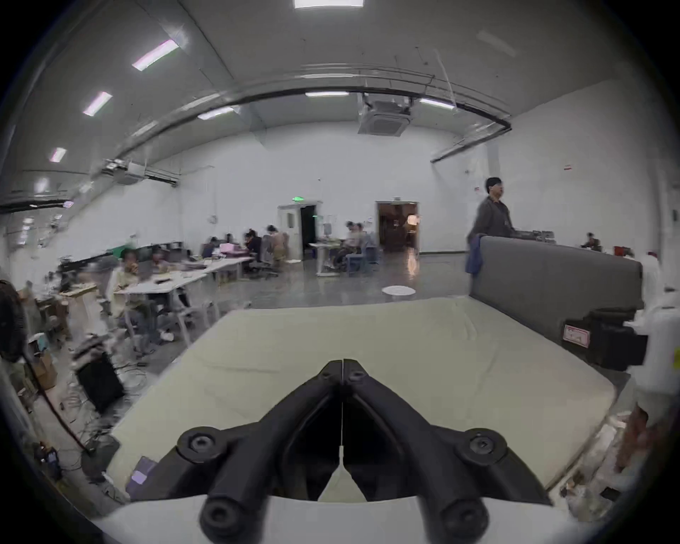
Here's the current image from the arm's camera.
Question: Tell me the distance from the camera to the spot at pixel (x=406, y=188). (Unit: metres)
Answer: 6.92 m

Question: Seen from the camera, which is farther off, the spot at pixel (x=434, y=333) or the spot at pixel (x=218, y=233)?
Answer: the spot at pixel (x=218, y=233)

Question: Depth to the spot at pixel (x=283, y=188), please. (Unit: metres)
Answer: 6.70 m

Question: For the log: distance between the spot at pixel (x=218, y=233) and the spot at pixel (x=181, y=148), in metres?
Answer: 4.38 m

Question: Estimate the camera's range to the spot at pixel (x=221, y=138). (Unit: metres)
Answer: 6.03 m

